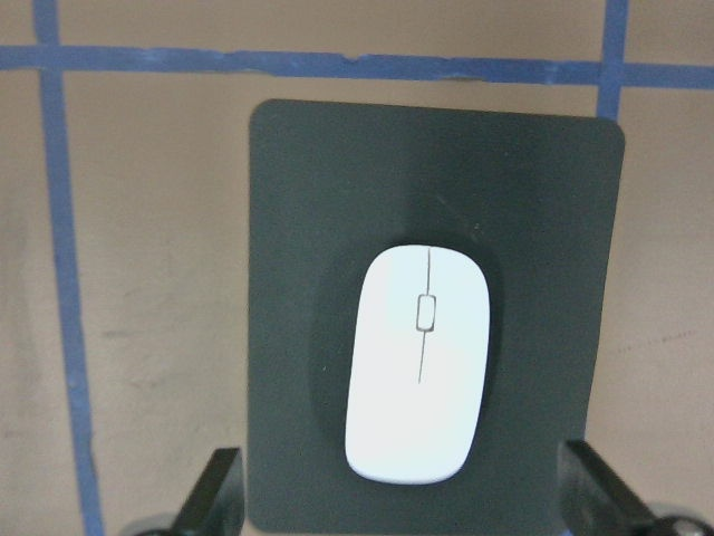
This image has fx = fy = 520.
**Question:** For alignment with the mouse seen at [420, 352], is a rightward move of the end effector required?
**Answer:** Yep.

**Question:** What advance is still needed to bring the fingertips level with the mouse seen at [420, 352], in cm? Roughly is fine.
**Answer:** 6 centimetres.

